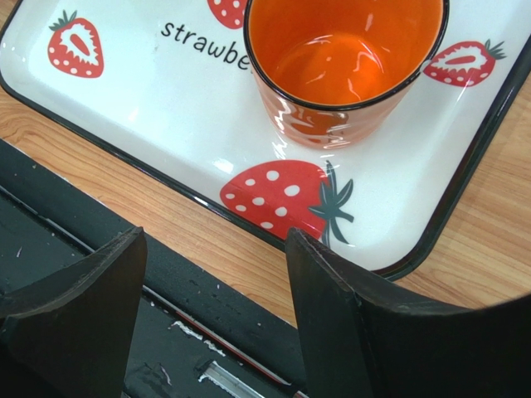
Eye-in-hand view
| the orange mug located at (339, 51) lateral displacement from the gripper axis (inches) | 3.2 to the right |
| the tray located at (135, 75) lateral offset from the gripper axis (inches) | 2.4 to the left |
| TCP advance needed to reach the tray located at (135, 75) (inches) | 6.6 |
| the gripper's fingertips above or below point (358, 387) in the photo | above |
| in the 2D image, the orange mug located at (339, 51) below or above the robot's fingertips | above |
